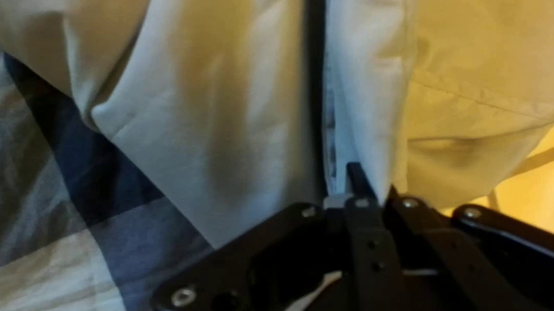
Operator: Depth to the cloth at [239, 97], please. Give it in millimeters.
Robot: 158 millimeters
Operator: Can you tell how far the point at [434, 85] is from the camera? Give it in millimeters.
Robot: 194 millimeters
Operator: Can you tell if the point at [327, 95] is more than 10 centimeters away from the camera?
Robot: yep
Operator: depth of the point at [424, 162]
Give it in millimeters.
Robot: 200 millimeters
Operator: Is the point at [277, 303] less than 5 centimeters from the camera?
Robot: nope
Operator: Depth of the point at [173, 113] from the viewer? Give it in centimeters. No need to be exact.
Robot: 15 centimeters
